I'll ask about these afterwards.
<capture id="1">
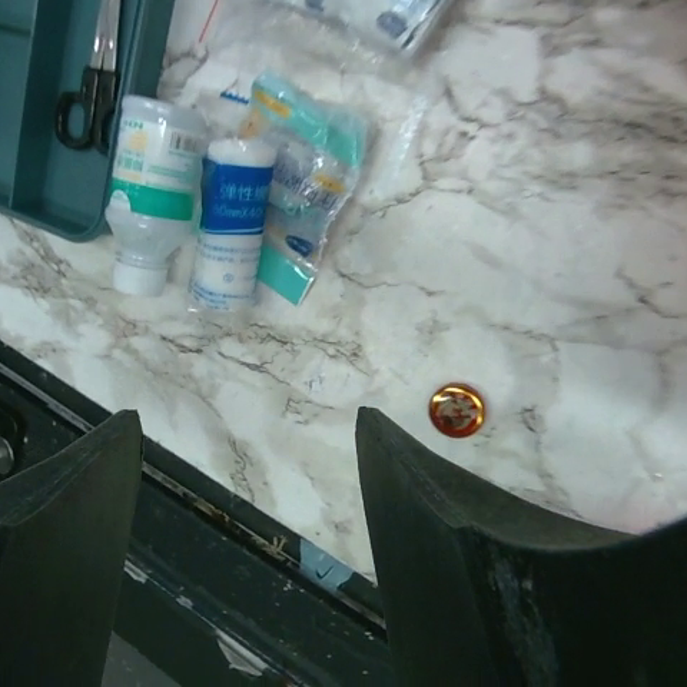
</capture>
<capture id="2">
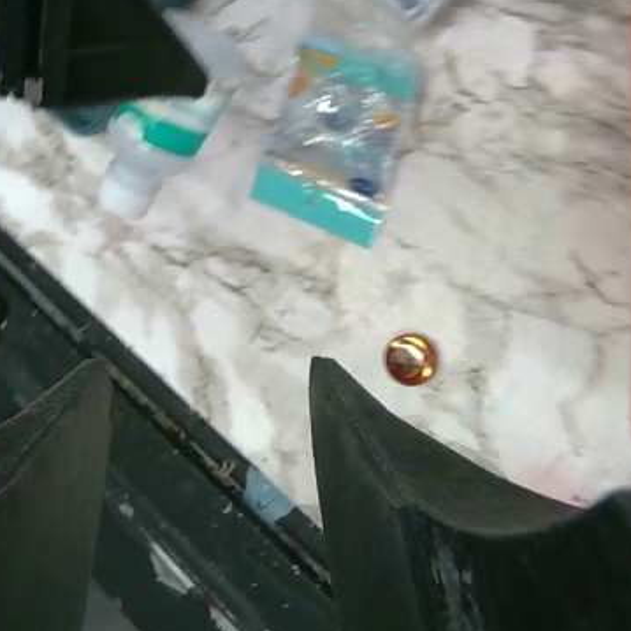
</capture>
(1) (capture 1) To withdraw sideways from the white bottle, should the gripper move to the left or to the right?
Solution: right
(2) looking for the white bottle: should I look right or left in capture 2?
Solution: left
